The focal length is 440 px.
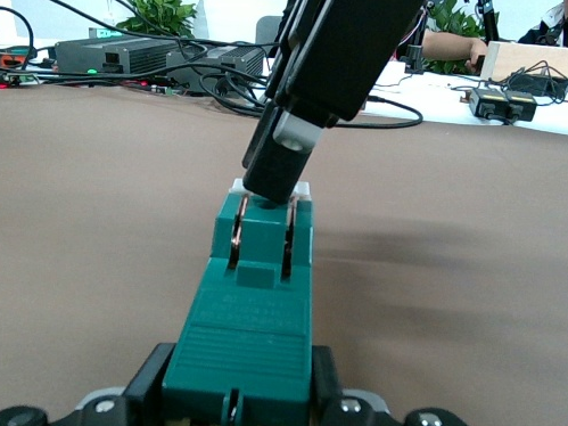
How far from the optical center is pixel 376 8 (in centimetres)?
15.3

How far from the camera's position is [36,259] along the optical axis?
0.23 metres

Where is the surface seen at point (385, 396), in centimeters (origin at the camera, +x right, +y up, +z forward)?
(3.8, -6.9, 16.4)

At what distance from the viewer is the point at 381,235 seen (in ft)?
0.94

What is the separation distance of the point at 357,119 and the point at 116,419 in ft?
1.71

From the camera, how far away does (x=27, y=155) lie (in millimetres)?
368

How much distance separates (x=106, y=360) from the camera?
0.17 meters

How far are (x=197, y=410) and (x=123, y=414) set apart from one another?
22 millimetres

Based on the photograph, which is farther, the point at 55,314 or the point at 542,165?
the point at 542,165

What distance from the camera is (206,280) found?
6.63 inches

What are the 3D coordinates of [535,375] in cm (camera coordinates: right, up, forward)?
(10.4, -6.7, 18.1)

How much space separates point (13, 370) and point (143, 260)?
0.283ft

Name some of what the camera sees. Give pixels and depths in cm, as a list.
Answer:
- load switch (253, 321): 15.0 cm

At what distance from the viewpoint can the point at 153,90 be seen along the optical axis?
0.63 meters

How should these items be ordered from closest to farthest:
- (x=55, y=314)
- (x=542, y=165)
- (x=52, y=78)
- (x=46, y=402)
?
(x=46, y=402), (x=55, y=314), (x=542, y=165), (x=52, y=78)

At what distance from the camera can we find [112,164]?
364 mm

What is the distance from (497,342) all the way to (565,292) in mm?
73

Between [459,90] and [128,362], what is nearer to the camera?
[128,362]
